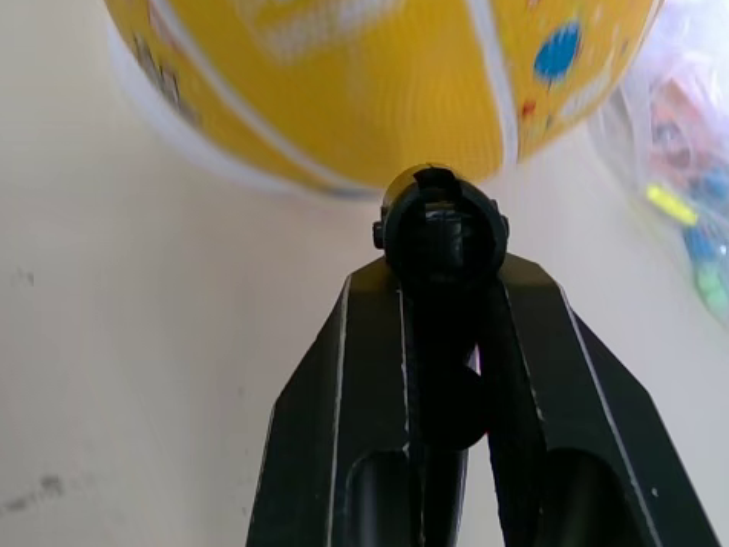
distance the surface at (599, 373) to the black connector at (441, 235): 2.8 cm
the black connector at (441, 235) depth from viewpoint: 8.3 cm
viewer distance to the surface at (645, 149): 42.5 cm
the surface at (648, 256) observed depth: 40.9 cm
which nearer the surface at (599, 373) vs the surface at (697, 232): the surface at (599, 373)
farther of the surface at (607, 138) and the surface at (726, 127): the surface at (726, 127)
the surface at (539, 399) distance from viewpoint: 6.4 cm
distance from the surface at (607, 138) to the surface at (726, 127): 16.5 cm
